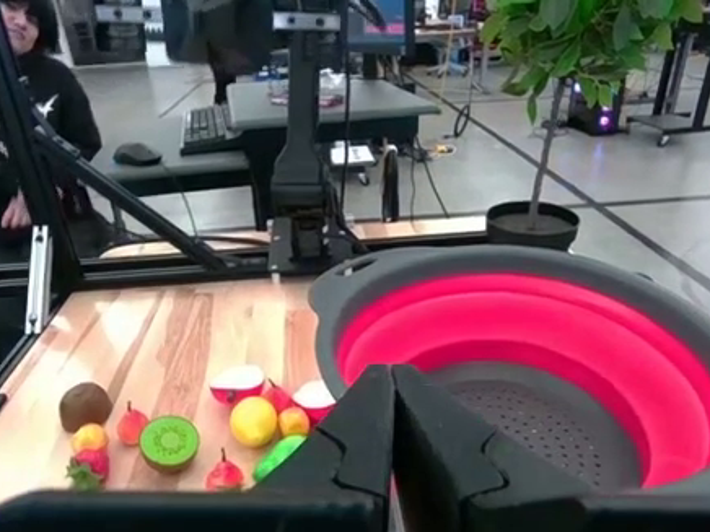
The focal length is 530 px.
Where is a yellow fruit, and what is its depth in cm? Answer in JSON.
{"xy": [254, 420], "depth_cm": 48.0}
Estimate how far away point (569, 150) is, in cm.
412.9
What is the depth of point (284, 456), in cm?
45.9
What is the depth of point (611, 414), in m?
0.286
